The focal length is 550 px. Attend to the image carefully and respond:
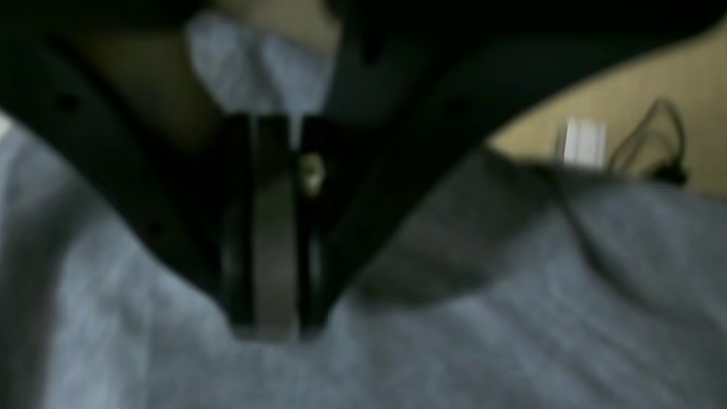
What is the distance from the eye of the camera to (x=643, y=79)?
1110 millimetres

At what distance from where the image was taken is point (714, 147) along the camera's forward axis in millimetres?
1066

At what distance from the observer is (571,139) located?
3.289ft

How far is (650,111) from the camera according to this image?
108.4 centimetres

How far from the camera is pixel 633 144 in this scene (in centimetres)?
105.3

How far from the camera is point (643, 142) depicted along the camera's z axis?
105.7 cm

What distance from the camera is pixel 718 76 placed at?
44.37 inches

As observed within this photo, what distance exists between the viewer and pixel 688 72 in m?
1.125
